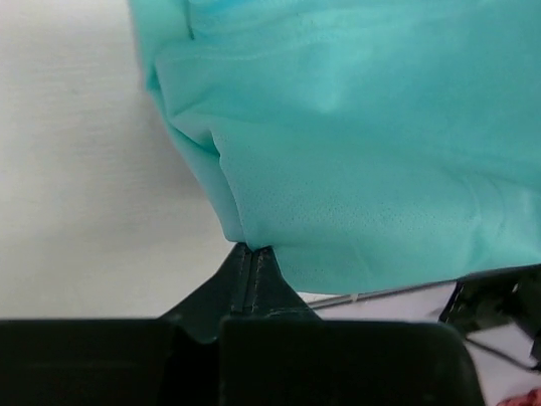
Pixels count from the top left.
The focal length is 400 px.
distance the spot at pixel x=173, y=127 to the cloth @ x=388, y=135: 12.7 centimeters
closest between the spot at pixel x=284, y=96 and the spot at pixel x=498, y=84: The spot at pixel x=284, y=96
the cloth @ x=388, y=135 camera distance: 24.0 centimeters
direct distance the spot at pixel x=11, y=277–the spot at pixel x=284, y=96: 24.1 centimeters
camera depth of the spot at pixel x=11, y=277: 29.1 centimeters
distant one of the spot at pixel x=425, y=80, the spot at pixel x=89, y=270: The spot at pixel x=89, y=270
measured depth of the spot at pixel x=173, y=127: 22.3 centimeters
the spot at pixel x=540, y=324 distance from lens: 43.4 centimeters
